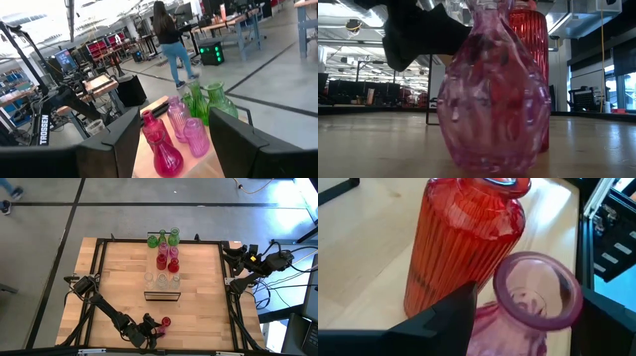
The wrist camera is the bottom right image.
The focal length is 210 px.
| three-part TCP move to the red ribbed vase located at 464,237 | 2.5 cm to the left; 3.2 cm up; 1.5 cm back. |
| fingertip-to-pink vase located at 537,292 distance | 2.6 cm. |
